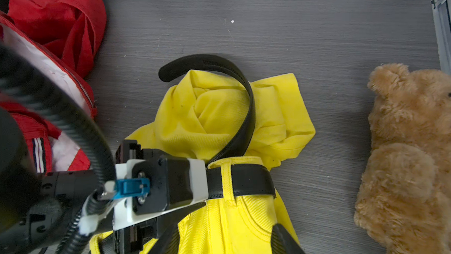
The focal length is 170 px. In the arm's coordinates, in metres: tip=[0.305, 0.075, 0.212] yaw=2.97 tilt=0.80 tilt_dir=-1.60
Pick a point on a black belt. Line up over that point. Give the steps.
Black belt: pixel (244, 181)
Where the gripper would land: (242, 214)
Error right in the picture ≈ 0.004 m
Error up in the picture ≈ 0.032 m
Picture right, in the arm's axes = (cos(yaw), sin(yaw)) = (cos(2.97), sin(2.97)) = (-0.985, 0.171)
Picture up, in the arm's axes = (-sin(yaw), cos(yaw)) = (-0.171, -0.985)
Move = error right × picture right + error up × picture up = 0.004 × (-0.985, 0.171) + 0.032 × (-0.171, -0.985) = (-0.009, -0.031) m
Target = tip + move = (0.305, 0.075) + (-0.009, -0.031) = (0.296, 0.044) m
Distance to move = √((-0.009)² + (-0.031)²) = 0.032 m
Lined up to begin with (within 0.02 m)? 0.032 ≥ 0.02, so no
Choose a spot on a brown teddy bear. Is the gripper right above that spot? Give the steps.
Brown teddy bear: pixel (420, 152)
Where the gripper would land: (242, 214)
Error right in the picture ≈ 0.200 m
Error up in the picture ≈ 0.062 m
Picture right, in the arm's axes = (cos(yaw), sin(yaw)) = (cos(2.97), sin(2.97)) = (-0.985, 0.171)
Picture up, in the arm's axes = (-sin(yaw), cos(yaw)) = (-0.171, -0.985)
Move = error right × picture right + error up × picture up = 0.200 × (-0.985, 0.171) + 0.062 × (-0.171, -0.985) = (-0.208, -0.027) m
Target = tip + move = (0.305, 0.075) + (-0.208, -0.027) = (0.097, 0.048) m
Distance to move = √((-0.208)² + (-0.027)²) = 0.210 m
Lined up (within 0.02 m)? 0.210 ≥ 0.02, so no
